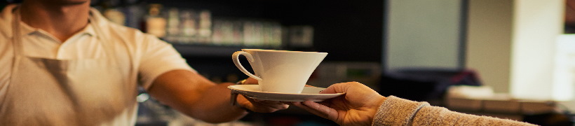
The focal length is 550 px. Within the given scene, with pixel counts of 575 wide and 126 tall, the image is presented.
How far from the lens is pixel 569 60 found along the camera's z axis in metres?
6.29

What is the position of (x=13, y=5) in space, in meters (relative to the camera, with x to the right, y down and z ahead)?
(-0.79, -0.17, 1.58)

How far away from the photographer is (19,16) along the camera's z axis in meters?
1.51

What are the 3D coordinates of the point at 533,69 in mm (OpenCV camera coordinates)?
(2397, 65, 5332)

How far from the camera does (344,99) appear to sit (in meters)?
1.19

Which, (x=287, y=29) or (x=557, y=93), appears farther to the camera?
(x=557, y=93)

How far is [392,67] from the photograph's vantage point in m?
4.72

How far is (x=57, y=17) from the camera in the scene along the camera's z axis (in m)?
1.53

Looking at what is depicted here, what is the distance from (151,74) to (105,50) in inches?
6.0

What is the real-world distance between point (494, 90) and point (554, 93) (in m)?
0.80

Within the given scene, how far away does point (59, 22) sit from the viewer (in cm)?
154

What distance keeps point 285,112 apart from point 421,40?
5.30 ft

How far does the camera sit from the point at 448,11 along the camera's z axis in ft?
16.9

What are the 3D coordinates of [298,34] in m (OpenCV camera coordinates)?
(0.10, -0.25, 4.88)

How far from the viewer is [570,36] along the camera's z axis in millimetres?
6742

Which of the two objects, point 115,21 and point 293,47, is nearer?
point 115,21

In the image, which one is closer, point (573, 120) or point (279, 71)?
point (279, 71)

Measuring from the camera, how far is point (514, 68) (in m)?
5.35

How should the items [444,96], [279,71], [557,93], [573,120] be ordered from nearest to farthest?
[279,71]
[573,120]
[444,96]
[557,93]

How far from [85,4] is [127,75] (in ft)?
0.77

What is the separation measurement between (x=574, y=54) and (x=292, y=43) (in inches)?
137

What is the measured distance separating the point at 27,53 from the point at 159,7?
284 centimetres

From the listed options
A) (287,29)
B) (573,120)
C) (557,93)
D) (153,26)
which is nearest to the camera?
(573,120)
